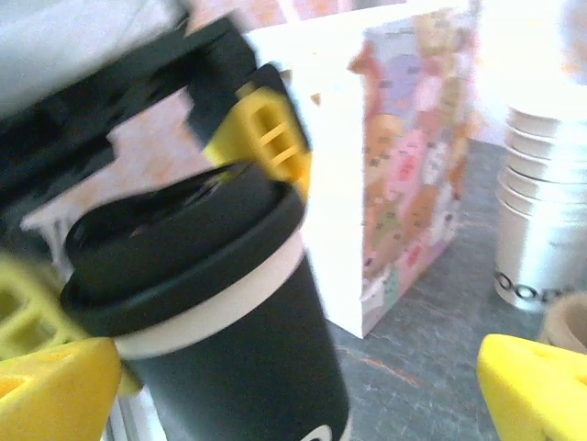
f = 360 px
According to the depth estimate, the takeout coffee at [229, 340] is 4.0 in from the camera.
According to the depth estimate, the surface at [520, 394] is 3.0 in from the camera.
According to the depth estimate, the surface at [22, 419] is 2.5 in from the camera.
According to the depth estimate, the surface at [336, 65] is 8.7 in from the camera.
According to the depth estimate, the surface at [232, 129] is 5.6 in from the camera.
